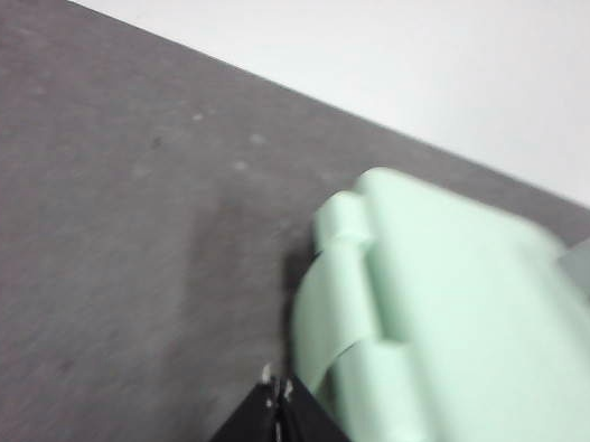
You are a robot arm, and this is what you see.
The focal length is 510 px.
How much lateral travel brings the tool tip in line with the griddle at (x=474, y=358) in cm? Answer: Right 8.4 cm
How far in the gripper's pointing direction does the griddle at (x=474, y=358) lie beyond the fingertips in cm? Answer: About 9.1 cm
